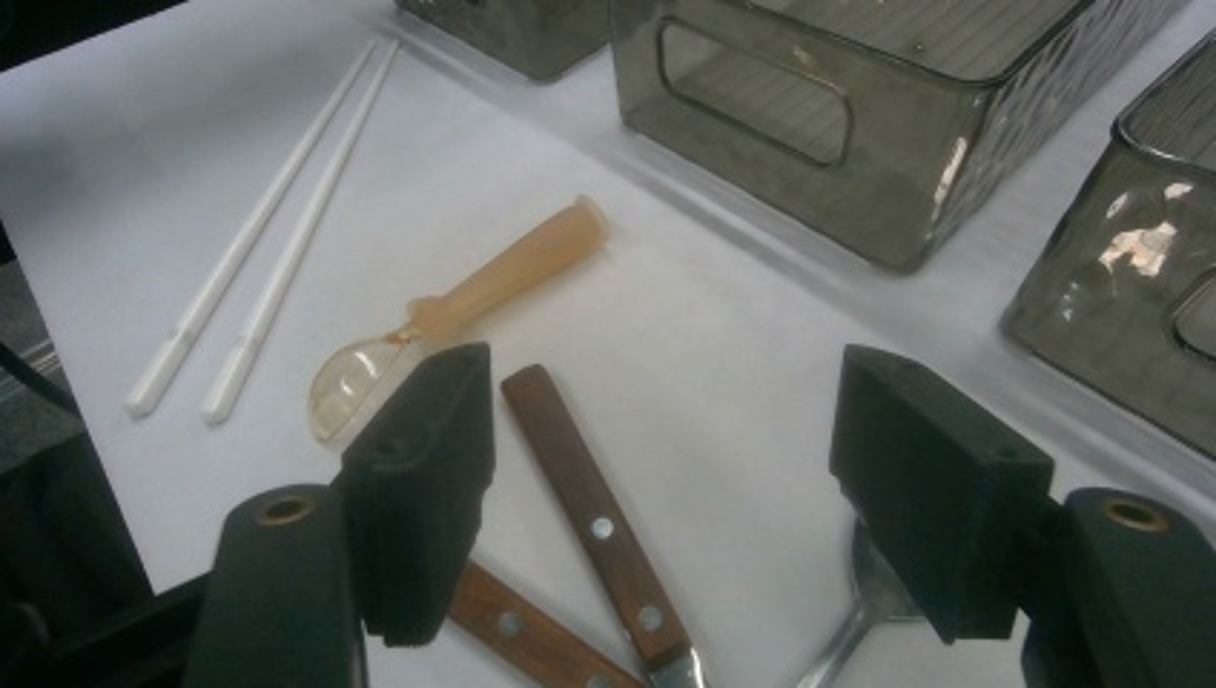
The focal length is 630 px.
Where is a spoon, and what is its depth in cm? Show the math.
Pixel: (563, 239)
Endpoints: (311, 411), (596, 207)
Apparent span = sqrt((596 - 311)**2 + (411 - 207)**2) = 350 px
Real span ~ 12.5 cm
Distance = focal length * real span / apparent span = 630 * 12.5 / 350 = 22.5 cm
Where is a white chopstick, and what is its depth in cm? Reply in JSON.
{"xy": [150, 388], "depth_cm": 22.4}
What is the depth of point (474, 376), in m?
0.089
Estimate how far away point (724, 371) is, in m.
0.208
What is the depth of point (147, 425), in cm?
22.0
